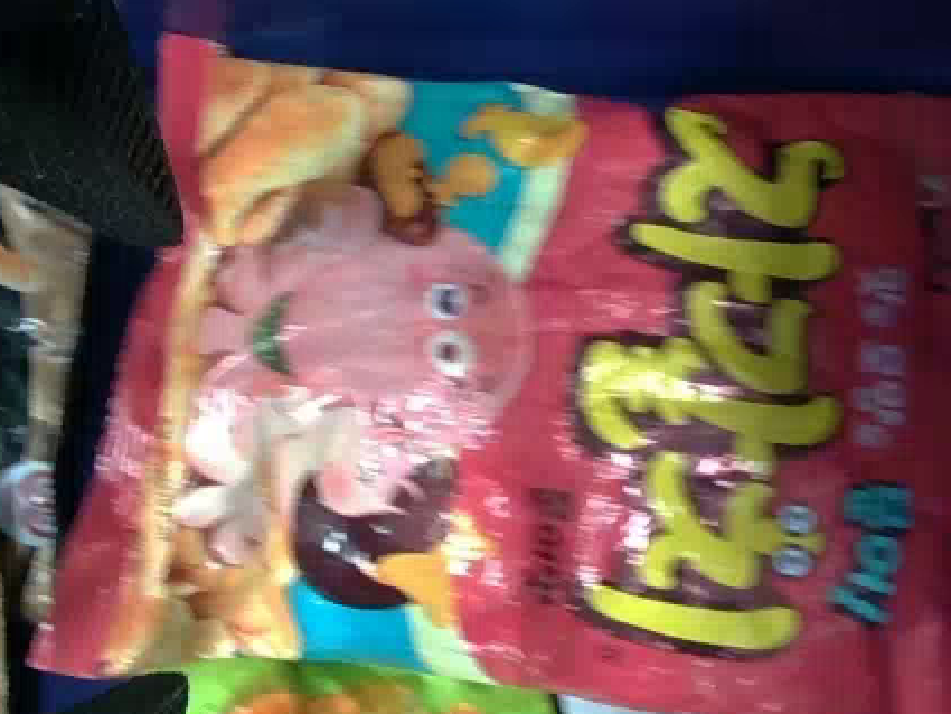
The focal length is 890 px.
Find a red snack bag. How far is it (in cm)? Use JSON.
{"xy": [533, 388], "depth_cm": 20.1}
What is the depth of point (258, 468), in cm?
21.1
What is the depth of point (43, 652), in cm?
22.9
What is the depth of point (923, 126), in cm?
22.5
